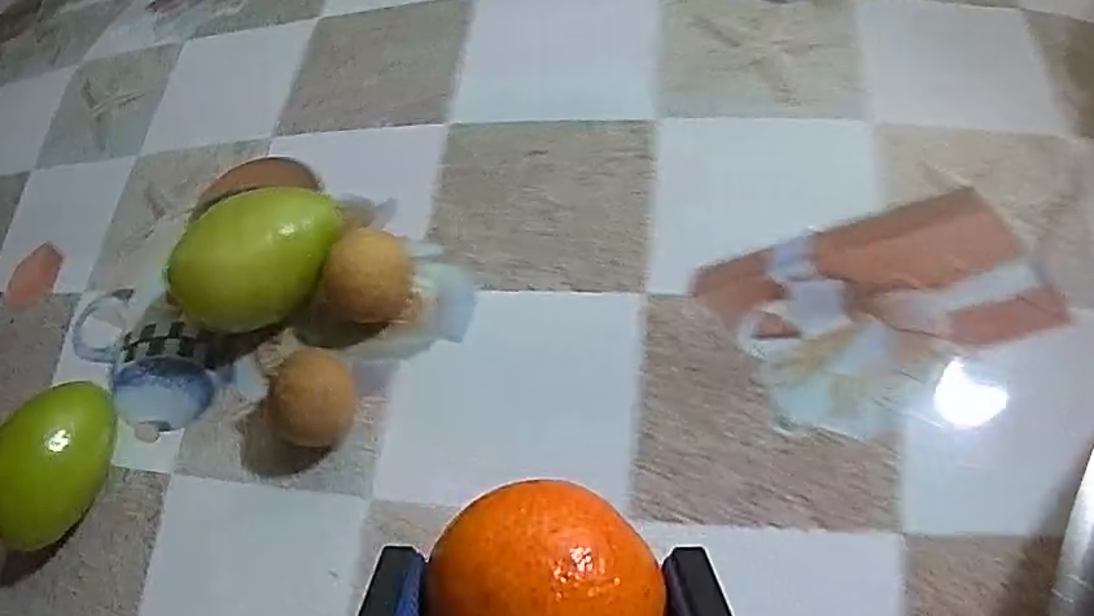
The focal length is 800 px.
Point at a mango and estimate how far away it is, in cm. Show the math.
Pixel: (248, 262)
Edges: (213, 330), (284, 188)
Apparent size = √((284 − 213)² + (330 − 188)²) = 159 px
Physical size ≈ 4.5 cm
Distance from the camera = focal length × physical size / apparent size = 800 × 4.5 / 159 = 22.6 cm
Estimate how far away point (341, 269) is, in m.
0.211
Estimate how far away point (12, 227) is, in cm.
28.8
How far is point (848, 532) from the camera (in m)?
0.177
